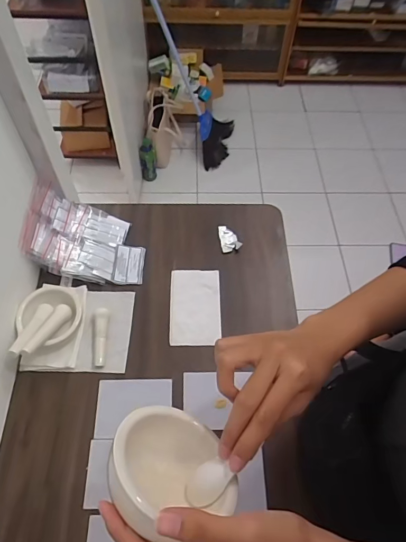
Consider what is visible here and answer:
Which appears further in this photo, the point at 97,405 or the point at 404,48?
the point at 404,48

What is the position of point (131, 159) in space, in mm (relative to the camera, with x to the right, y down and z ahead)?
(-315, -496, 1678)

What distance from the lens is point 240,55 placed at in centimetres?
212.9

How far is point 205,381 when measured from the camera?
58.6 centimetres

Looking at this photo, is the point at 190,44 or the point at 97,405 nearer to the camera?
the point at 97,405

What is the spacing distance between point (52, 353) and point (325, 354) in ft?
1.443

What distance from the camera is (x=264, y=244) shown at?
72.4 centimetres

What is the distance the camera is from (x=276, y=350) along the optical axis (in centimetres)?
29.4

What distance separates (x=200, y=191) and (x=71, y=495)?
149.5 cm

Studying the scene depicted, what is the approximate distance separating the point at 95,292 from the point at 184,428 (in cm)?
39.4

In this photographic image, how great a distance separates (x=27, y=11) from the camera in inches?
49.68

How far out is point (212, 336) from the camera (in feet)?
2.043

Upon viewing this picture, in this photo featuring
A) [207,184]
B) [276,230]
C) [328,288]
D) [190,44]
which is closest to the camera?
[276,230]

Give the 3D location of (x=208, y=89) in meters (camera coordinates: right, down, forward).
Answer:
(0.030, -0.967, 2.016)

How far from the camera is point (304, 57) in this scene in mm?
2168

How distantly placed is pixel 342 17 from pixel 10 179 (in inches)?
83.07

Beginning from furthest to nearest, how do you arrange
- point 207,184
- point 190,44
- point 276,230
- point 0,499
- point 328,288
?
point 190,44, point 207,184, point 328,288, point 276,230, point 0,499

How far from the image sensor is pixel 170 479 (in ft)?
0.993

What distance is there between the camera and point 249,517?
0.238m

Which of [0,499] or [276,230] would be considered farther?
[276,230]

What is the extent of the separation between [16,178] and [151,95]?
4.719ft

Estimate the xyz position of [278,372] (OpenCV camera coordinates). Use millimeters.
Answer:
(57, 77, 285)

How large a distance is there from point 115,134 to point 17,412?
1.376 m
